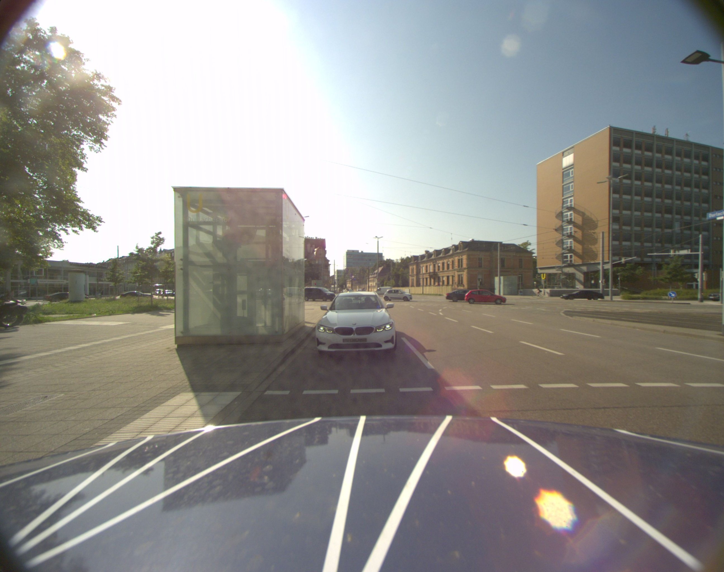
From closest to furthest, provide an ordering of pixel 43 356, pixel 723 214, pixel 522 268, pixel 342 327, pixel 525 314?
pixel 342 327
pixel 43 356
pixel 723 214
pixel 525 314
pixel 522 268

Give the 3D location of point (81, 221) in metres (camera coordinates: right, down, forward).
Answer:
(-23.21, -5.49, 20.91)

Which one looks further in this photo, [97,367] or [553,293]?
[553,293]

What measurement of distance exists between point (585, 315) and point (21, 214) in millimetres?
44919

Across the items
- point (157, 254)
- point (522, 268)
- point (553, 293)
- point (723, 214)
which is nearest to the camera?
point (723, 214)

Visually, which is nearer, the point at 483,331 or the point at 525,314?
the point at 483,331

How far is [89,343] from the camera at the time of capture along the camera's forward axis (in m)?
7.89

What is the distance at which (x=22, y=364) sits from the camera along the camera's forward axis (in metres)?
5.77

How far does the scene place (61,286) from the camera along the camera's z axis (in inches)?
1958

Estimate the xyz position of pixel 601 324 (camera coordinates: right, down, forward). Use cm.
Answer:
(1059, 158, 1132)

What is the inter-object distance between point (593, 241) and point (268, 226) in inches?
3131

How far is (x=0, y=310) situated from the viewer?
9.02m

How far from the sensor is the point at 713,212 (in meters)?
7.86

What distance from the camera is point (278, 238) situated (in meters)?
6.73

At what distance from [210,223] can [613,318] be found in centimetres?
1946

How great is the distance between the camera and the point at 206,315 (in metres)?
6.65

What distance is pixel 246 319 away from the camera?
263 inches

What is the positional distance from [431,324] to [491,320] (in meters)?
3.64

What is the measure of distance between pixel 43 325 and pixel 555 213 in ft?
300

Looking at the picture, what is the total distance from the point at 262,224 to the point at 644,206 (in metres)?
89.9

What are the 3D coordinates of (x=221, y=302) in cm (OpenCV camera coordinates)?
(-372, 36, 665)

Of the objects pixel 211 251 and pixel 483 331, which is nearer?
pixel 211 251

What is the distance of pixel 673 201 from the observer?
63.0 meters
